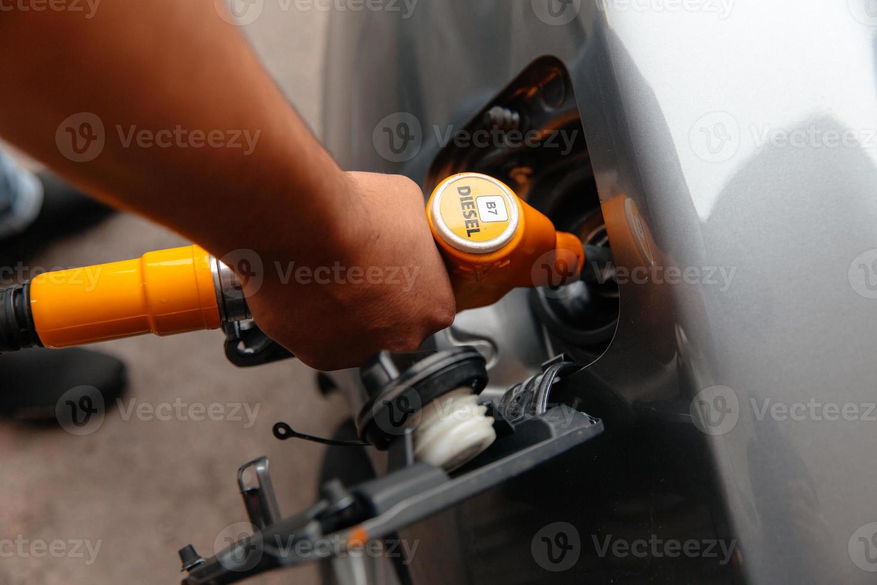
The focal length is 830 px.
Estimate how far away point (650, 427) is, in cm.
47.9
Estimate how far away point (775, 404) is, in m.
0.448
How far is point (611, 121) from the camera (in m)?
0.508
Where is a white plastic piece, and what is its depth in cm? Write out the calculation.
Location: (453, 430)
Edge pixels: (418, 461), (482, 405)
Span in the image = √((482 - 418)² + (461 - 405)²) = 85 px
Physical span ≈ 4.5 cm
Depth = focal length × physical span / span in the image = 830 × 4.5 / 85 = 43.9 cm
